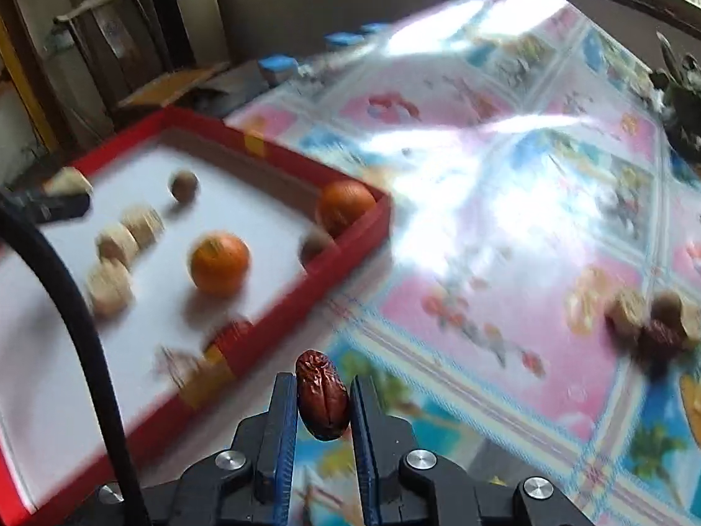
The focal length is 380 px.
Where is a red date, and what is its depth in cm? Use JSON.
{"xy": [322, 394], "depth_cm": 11.5}
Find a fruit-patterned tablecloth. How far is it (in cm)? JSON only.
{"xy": [530, 197], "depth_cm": 23.1}
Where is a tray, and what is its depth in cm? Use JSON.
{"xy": [356, 241], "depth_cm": 19.5}
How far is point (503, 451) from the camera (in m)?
0.139
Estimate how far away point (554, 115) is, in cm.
29.5
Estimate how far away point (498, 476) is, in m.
0.133
